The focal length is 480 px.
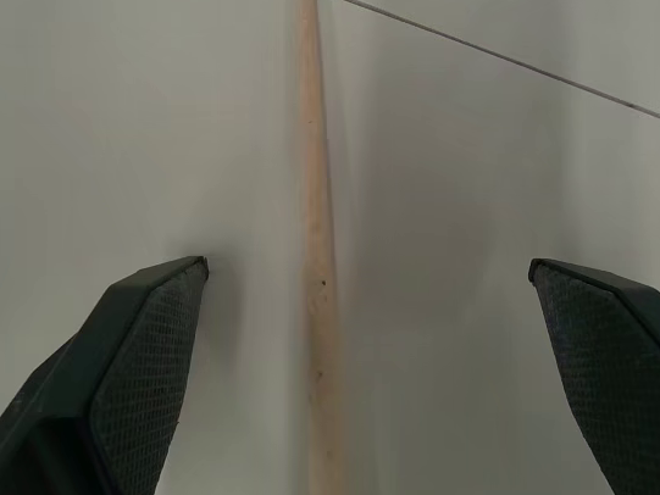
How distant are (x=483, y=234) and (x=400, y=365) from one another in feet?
0.121

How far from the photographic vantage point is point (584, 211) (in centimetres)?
11.9

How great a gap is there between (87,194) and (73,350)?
0.052 meters

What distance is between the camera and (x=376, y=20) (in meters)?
0.123

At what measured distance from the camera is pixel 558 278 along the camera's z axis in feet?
0.300

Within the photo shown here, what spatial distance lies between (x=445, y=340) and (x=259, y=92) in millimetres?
71

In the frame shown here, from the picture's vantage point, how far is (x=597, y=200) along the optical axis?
12.1cm

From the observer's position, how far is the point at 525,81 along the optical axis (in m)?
0.127

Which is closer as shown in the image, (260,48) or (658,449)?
(658,449)

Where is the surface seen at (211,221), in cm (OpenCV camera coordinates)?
(-2.6, -0.6, 10.5)

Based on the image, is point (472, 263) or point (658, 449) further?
point (472, 263)

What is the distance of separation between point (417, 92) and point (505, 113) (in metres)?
0.024

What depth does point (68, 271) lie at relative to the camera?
10.0 centimetres

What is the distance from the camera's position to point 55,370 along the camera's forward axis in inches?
2.38

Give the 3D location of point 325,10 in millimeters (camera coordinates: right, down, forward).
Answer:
(-1, -61, 121)

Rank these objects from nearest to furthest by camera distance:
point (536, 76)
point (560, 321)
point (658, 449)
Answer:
point (658, 449) → point (560, 321) → point (536, 76)

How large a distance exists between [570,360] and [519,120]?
65 mm

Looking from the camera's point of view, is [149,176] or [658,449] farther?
[149,176]

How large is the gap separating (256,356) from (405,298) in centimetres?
3.4

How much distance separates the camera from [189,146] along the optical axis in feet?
0.354

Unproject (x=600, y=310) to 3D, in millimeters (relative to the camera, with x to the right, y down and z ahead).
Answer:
(44, 10, 77)

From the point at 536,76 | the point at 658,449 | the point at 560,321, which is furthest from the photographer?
the point at 536,76

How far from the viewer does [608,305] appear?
2.94 inches
